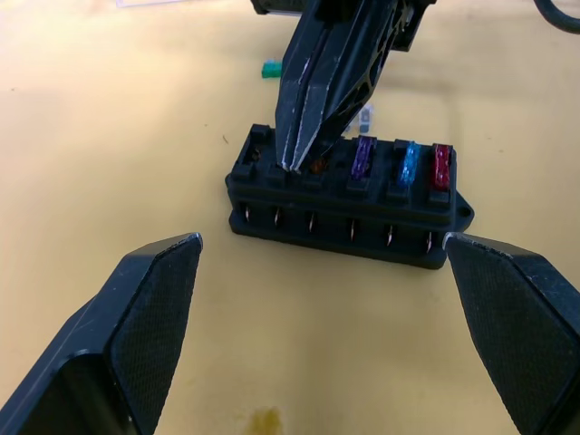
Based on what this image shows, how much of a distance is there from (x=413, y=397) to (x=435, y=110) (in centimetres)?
15.0

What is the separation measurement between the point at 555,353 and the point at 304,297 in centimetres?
9.3

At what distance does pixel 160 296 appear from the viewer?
7.3cm

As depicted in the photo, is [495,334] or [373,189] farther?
[373,189]

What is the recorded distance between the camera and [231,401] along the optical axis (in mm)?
125

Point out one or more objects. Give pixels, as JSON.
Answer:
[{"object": "green fuse", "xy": [269, 69]}, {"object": "orange fuse", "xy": [317, 165]}]

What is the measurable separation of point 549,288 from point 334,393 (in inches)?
3.26

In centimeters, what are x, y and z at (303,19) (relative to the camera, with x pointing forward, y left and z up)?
(11.7, -0.5, 6.6)

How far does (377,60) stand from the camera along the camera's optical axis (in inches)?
4.83

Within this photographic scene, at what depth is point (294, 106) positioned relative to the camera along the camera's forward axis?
11.5 cm

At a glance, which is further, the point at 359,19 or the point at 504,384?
the point at 359,19

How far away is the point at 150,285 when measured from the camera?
0.226 feet

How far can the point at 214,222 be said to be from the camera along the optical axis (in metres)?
0.17

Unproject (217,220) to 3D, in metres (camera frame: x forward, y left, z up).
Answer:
(0.172, 0.035, 0.000)

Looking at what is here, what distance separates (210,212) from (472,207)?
124 mm

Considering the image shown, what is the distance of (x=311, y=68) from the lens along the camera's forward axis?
4.44 inches

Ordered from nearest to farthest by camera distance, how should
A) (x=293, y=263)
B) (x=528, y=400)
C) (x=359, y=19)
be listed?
1. (x=528, y=400)
2. (x=359, y=19)
3. (x=293, y=263)

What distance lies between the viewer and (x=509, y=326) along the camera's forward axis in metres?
0.07
